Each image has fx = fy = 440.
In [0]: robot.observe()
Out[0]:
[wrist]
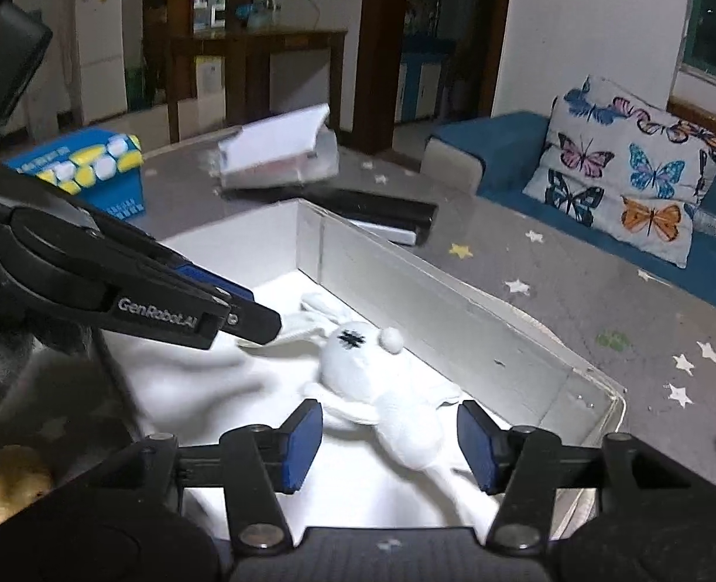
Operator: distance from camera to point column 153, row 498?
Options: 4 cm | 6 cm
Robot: 6 cm
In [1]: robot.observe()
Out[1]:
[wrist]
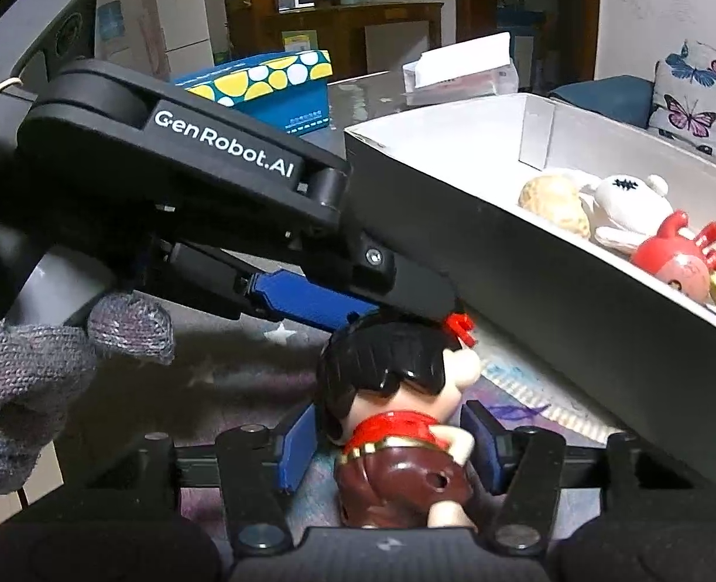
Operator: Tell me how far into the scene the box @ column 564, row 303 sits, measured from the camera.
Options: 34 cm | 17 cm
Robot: 17 cm
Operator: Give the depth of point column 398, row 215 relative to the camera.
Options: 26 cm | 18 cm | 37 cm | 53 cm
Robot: 26 cm
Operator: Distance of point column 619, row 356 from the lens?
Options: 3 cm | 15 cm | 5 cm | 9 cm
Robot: 15 cm
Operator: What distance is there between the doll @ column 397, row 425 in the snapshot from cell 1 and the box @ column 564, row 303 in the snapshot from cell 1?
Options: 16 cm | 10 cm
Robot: 10 cm
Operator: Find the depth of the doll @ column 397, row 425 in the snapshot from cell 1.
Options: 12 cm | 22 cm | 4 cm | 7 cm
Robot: 12 cm
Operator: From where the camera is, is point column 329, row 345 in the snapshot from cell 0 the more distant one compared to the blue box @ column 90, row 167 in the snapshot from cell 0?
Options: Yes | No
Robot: No
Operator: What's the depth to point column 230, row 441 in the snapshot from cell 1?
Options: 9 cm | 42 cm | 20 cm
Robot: 9 cm
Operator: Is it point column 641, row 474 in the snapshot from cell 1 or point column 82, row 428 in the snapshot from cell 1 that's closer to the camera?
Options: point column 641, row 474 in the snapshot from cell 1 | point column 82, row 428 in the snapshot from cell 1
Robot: point column 641, row 474 in the snapshot from cell 1
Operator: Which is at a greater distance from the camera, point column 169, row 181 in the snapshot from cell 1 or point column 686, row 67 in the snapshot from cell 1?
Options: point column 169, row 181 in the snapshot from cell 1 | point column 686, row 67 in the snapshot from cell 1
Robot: point column 686, row 67 in the snapshot from cell 1
